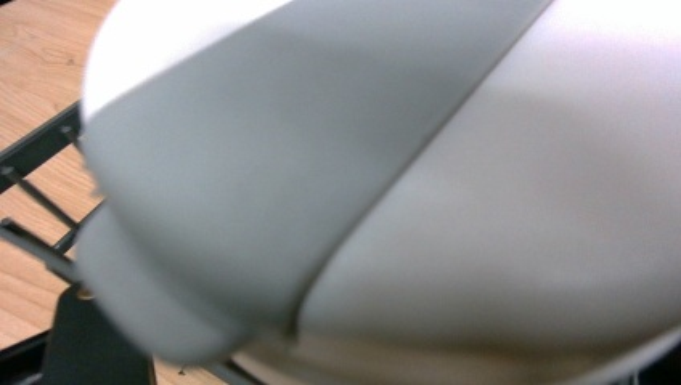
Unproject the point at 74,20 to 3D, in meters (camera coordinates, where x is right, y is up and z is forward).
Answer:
(-0.262, 0.172, 0.342)

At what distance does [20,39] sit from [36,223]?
227mm

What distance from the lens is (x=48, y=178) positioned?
0.745 ft

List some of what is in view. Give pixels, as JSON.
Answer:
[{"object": "white plate", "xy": [448, 193]}]

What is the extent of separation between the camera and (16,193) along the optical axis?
22.0 centimetres

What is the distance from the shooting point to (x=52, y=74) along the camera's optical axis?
291 mm

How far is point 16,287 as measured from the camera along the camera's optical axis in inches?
7.23

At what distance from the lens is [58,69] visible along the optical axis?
29.5cm

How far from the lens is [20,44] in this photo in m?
0.32

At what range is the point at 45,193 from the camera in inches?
8.67

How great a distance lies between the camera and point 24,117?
26.0 cm

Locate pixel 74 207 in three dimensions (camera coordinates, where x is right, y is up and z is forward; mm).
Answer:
(-164, -9, 215)
